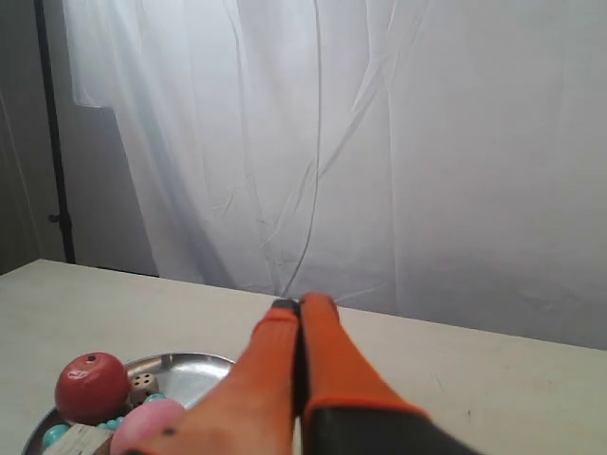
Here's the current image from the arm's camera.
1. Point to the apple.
x=92, y=387
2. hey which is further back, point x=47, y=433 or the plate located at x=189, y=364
That would be the plate located at x=189, y=364.
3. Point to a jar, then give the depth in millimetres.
I don't see a jar.
